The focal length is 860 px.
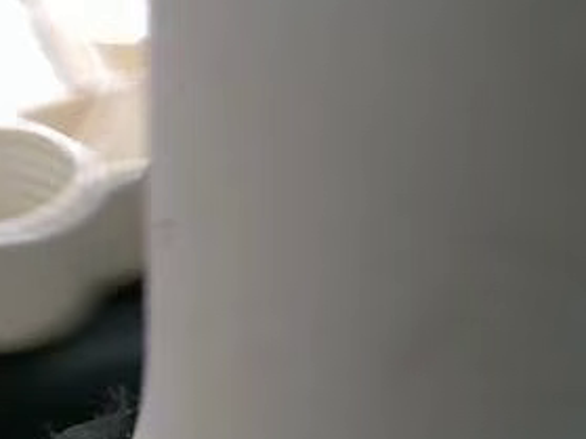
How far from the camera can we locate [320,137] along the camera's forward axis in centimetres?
6.4

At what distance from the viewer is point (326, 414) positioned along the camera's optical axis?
5.8 centimetres

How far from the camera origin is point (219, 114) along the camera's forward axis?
0.078 m

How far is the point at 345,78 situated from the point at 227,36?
14 mm

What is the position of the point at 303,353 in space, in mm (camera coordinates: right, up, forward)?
(1, -10, 62)

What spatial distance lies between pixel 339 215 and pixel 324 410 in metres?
0.014

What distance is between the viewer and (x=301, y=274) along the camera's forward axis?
6.4cm

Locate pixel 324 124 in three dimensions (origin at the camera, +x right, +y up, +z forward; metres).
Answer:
(0.002, 0.007, 0.064)

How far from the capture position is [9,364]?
0.189 meters

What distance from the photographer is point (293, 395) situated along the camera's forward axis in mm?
61

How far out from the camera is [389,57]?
0.278 ft

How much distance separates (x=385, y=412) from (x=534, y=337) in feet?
0.037

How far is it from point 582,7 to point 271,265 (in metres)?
0.036

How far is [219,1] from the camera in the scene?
0.261ft

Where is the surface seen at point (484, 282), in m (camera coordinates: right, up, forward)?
(0.013, -0.004, 0.058)

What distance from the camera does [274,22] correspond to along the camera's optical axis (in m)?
0.069
